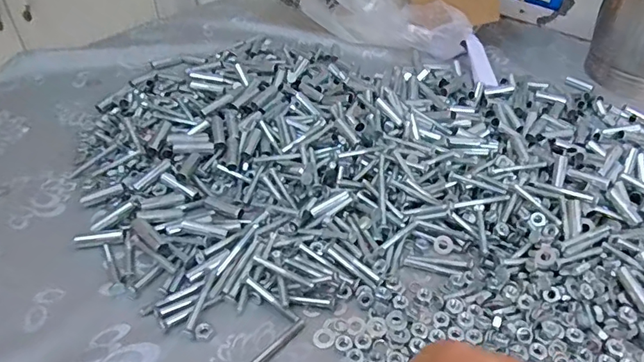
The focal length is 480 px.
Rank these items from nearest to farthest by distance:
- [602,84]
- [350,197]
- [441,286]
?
[441,286]
[350,197]
[602,84]

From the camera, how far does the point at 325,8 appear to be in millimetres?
762

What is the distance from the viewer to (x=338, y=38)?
0.733m

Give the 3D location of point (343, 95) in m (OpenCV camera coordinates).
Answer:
(0.027, -0.099, 0.560)

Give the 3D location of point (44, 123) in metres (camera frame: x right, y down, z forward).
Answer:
(-0.314, -0.065, 0.584)

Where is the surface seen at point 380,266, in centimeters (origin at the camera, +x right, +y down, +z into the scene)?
(5.1, 7.2, 40.2)

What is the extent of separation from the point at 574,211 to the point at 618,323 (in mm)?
100

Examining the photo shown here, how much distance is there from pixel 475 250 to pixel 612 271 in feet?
0.376

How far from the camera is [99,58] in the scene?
671mm

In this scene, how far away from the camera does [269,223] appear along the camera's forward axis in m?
0.443

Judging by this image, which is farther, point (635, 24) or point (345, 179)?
point (635, 24)

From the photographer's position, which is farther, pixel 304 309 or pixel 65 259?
pixel 65 259

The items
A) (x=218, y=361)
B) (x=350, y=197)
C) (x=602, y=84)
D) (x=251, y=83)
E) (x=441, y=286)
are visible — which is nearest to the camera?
(x=218, y=361)

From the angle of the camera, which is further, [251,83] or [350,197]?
[251,83]

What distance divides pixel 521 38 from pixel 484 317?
58.8cm

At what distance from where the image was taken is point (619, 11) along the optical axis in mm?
613

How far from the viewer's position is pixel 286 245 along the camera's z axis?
423 millimetres

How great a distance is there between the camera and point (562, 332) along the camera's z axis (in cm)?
35.0

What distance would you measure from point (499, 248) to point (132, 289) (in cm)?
31.0

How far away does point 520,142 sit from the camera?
1.655 feet

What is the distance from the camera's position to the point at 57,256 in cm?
42.6

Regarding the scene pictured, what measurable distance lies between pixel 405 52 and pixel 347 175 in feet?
1.050

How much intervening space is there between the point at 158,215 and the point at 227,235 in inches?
2.80
